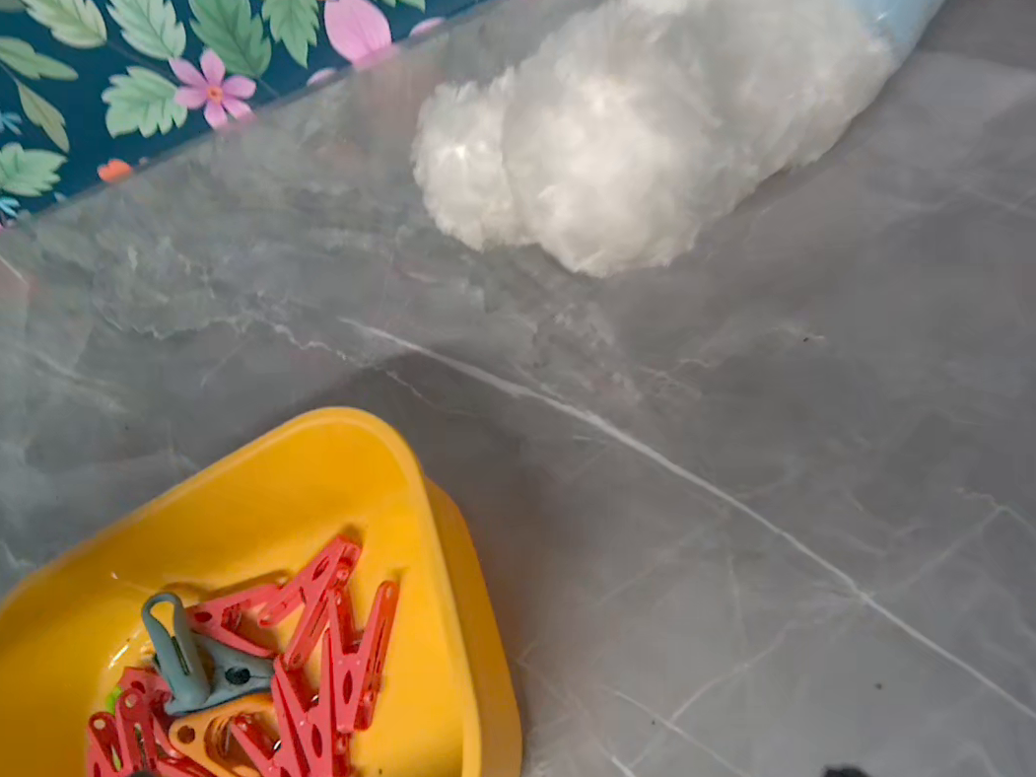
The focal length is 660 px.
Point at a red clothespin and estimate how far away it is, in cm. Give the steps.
Position in the image: (331, 565)
Opposite edges: (267, 626), (357, 543)
Size in the image = sqrt((357 - 267)**2 + (626 - 543)**2) = 122 px
True size ~ 5.7 cm
Depth = focal length * true size / size in the image = 660 * 5.7 / 122 = 30.8 cm
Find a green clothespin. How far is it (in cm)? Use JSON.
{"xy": [206, 672], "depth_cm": 29.6}
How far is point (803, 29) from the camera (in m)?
0.20
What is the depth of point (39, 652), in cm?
31.4
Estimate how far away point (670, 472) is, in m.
0.26
